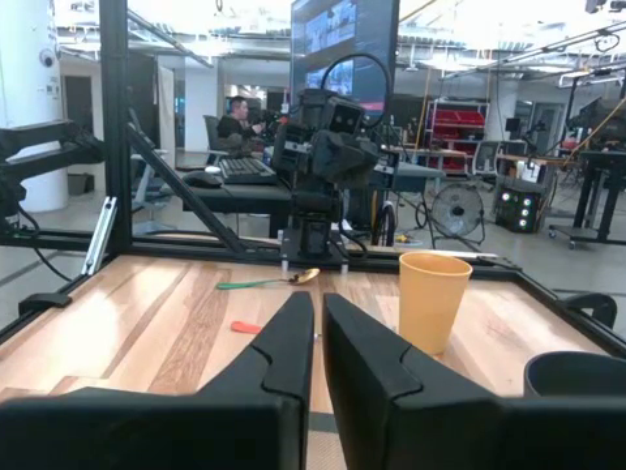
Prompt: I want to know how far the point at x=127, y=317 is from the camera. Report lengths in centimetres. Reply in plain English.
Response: The range from the camera to the point at x=127, y=317 is 52.6 centimetres.

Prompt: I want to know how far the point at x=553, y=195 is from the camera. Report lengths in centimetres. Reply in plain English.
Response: The range from the camera to the point at x=553, y=195 is 486.9 centimetres.

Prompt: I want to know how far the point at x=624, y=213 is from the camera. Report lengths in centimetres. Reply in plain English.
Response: The range from the camera to the point at x=624, y=213 is 565.4 centimetres.

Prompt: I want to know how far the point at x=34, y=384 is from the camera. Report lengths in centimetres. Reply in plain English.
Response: The range from the camera to the point at x=34, y=384 is 37.9 centimetres.

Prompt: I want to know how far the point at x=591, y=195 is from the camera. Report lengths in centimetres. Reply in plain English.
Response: The range from the camera to the point at x=591, y=195 is 458.6 centimetres.

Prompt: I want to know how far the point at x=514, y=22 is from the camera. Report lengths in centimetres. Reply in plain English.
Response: The range from the camera to the point at x=514, y=22 is 529.5 centimetres.

